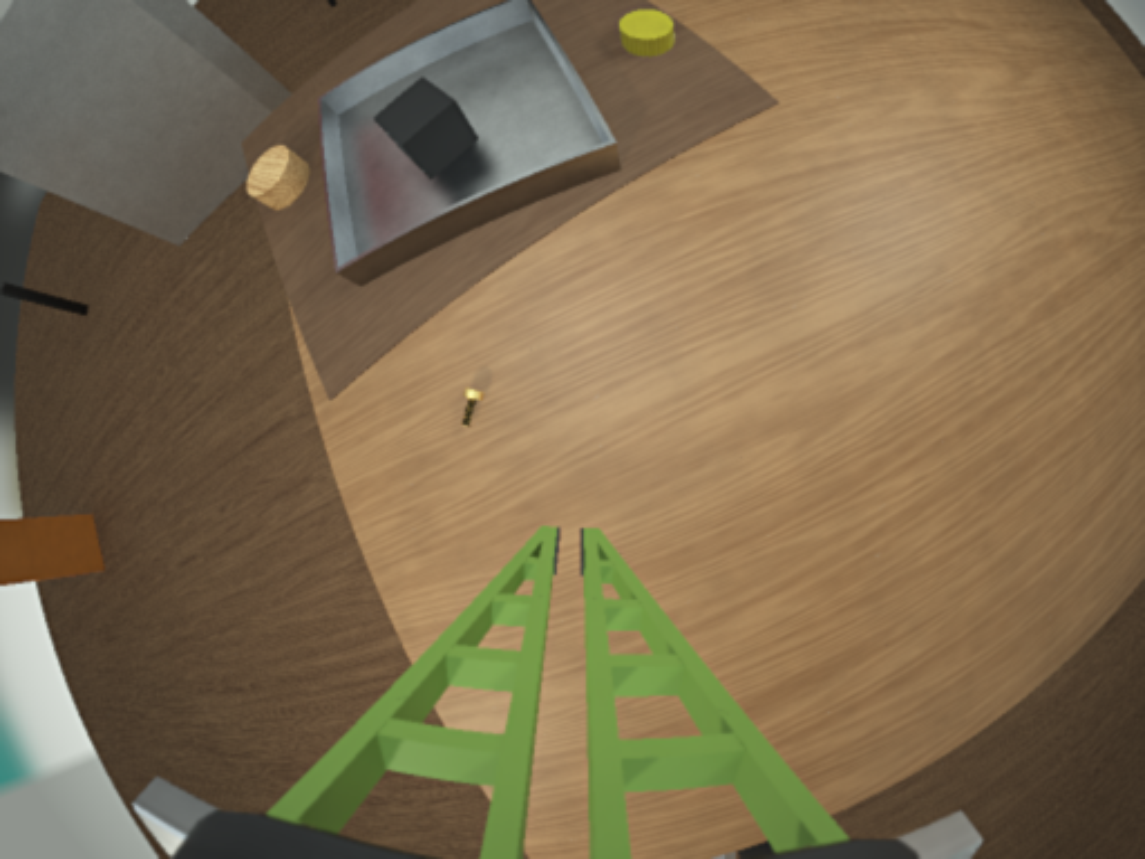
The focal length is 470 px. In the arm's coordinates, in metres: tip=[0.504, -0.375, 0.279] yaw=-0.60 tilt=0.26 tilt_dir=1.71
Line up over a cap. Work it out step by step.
Cap: pixel (647, 32)
Where the gripper would land: (622, 486)
Error right in the image ~ 0.022 m
Error up in the image ~ 0.407 m
Image right, in the arm's axes = (cos(yaw), sin(yaw)) = (cos(-0.60), sin(-0.60)) = (0.825, -0.565)
Image up, in the arm's axes = (-sin(yaw), cos(yaw)) = (0.565, 0.825)
Move = error right * image right + error up * image up = 0.022 * (0.825, -0.565) + 0.407 * (0.565, 0.825) = (0.248, 0.323) m
New position = tip + move = (0.504, -0.375) + (0.248, 0.323) = (0.752, -0.052) m
Distance to move = sqrt(0.248**2 + 0.323**2) = 0.407 m
Lined up already (within 0.02 m)? 0.407 >= 0.02, so no
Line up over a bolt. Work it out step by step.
Bolt: pixel (470, 403)
Where the gripper would land: (622, 486)
Error right in the image ~ -0.114 m
Error up in the image ~ 0.057 m
Image right, in the arm's axes = (cos(yaw), sin(yaw)) = (cos(-0.60), sin(-0.60)) = (0.825, -0.565)
Image up, in the arm's axes = (-sin(yaw), cos(yaw)) = (0.565, 0.825)
Move = error right * image right + error up * image up = -0.114 * (0.825, -0.565) + 0.057 * (0.565, 0.825) = (-0.062, 0.111) m
New position = tip + move = (0.504, -0.375) + (-0.062, 0.111) = (0.442, -0.264) m
Distance to move = sqrt((-0.062)**2 + 0.111**2) = 0.127 m
Lined up already (within 0.02 m)? 0.127 >= 0.02, so no
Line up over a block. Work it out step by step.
Block: pixel (428, 126)
Where the gripper would land: (622, 486)
Error right in the image ~ -0.156 m
Error up in the image ~ 0.279 m
Image right, in the arm's axes = (cos(yaw), sin(yaw)) = (cos(-0.60), sin(-0.60)) = (0.825, -0.565)
Image up, in the arm's axes = (-sin(yaw), cos(yaw)) = (0.565, 0.825)
Move = error right * image right + error up * image up = -0.156 * (0.825, -0.565) + 0.279 * (0.565, 0.825) = (0.029, 0.318) m
New position = tip + move = (0.504, -0.375) + (0.029, 0.318) = (0.533, -0.057) m
Distance to move = sqrt(0.029**2 + 0.318**2) = 0.319 m
Lined up already (within 0.02 m)? 0.319 >= 0.02, so no
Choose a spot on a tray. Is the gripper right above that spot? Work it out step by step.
Tray: pixel (508, 130)
Where the gripper would land: (622, 486)
Error right in the image ~ -0.105 m
Error up in the image ~ 0.305 m
Image right, in the arm's axes = (cos(yaw), sin(yaw)) = (cos(-0.60), sin(-0.60)) = (0.825, -0.565)
Image up, in the arm's axes = (-sin(yaw), cos(yaw)) = (0.565, 0.825)
Move = error right * image right + error up * image up = -0.105 * (0.825, -0.565) + 0.305 * (0.565, 0.825) = (0.086, 0.311) m
New position = tip + move = (0.504, -0.375) + (0.086, 0.311) = (0.590, -0.064) m
Distance to move = sqrt(0.086**2 + 0.311**2) = 0.323 m
Lined up (within 0.02 m)? 0.323 >= 0.02, so no
